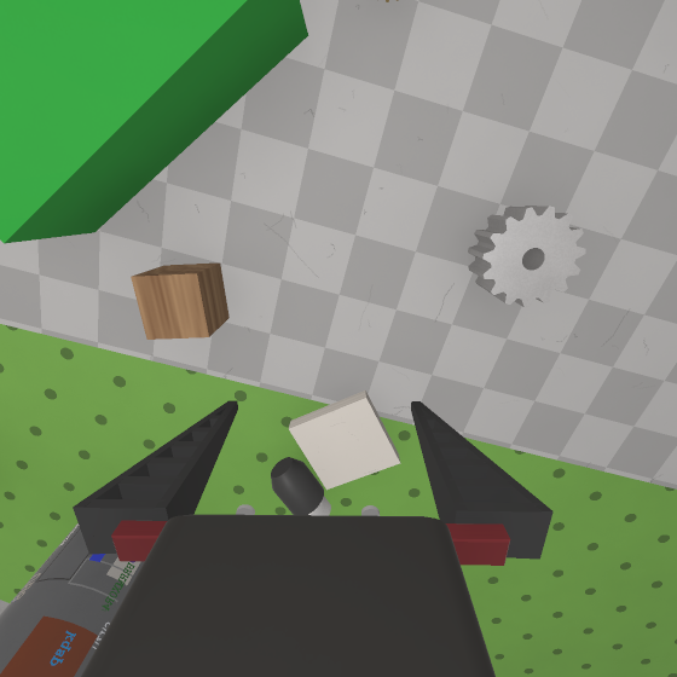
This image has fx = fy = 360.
From where the picture was taken, the block located at (181, 300) is about 146 millimetres away.
The distance between the lens and the plug located at (299, 489) is 189 millimetres.
The can located at (63, 611) sits 159 millimetres from the camera.
Of the tile located at (345, 440) and the gear located at (537, 261), the one with the larger depth is the tile.
The spot at (71, 519) has a depth from the camera of 230 millimetres.
Relative to the camera, the spot at (496, 397) sits at a depth of 188 millimetres.
